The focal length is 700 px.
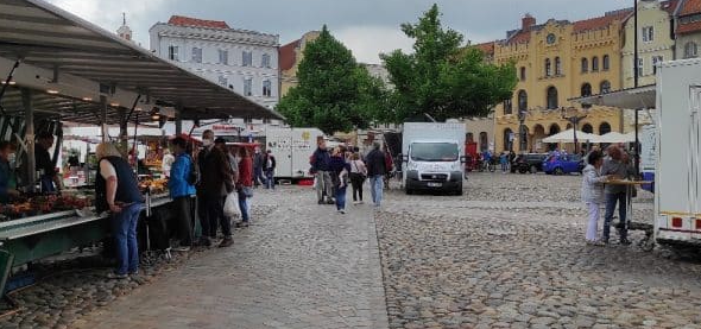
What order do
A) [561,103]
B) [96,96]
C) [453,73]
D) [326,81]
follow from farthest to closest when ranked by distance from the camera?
[561,103]
[326,81]
[453,73]
[96,96]

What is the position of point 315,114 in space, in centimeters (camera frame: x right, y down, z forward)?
(-275, -390, 5435)

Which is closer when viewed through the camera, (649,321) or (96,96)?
(649,321)

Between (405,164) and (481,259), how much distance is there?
15714 millimetres

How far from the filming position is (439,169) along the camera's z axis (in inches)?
968

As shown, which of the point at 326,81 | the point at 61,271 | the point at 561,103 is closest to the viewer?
the point at 61,271

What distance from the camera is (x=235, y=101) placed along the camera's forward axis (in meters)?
14.5

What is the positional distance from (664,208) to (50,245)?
25.7 feet

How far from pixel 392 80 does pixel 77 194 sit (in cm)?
3905

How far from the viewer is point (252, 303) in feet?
22.9

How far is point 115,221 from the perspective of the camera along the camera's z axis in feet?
27.4

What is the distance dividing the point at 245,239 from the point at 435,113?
3581cm

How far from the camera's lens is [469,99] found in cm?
4613

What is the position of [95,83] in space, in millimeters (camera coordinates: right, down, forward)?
(-4073, -1292, 10952)

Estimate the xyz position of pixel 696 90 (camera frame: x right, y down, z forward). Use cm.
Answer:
(455, -97, 936)

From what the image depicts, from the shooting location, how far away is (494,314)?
6.88 m

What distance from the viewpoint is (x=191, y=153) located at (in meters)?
11.4

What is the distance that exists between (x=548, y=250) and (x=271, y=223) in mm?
5870

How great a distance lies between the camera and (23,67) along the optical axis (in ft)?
29.2

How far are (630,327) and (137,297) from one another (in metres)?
4.88

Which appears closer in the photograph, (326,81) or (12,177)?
(12,177)

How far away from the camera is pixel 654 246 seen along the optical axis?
11.4 m
